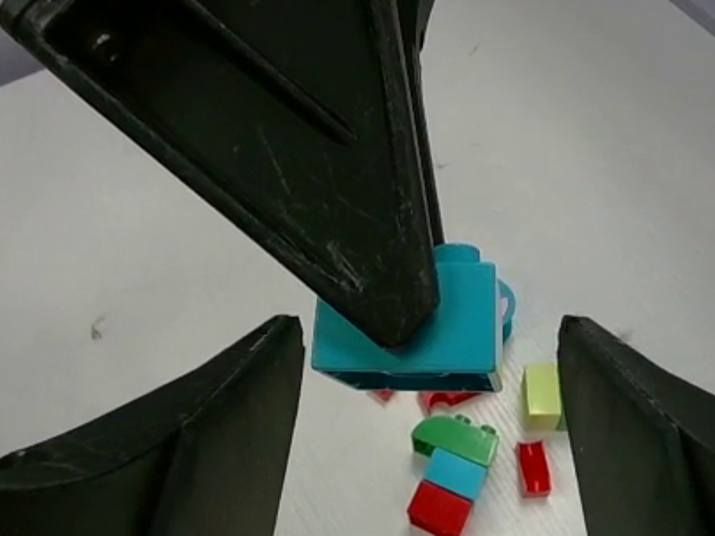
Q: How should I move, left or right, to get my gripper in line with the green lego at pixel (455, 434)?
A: right
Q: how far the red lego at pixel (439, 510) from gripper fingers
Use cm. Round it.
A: 26
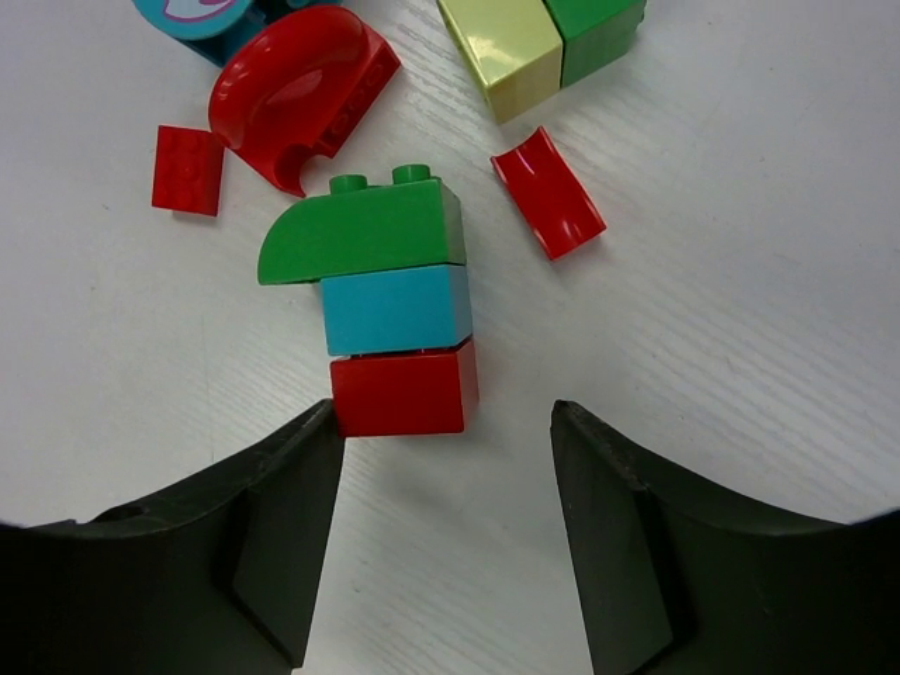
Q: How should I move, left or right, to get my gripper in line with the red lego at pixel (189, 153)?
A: left
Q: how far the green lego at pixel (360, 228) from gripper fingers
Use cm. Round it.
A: 5
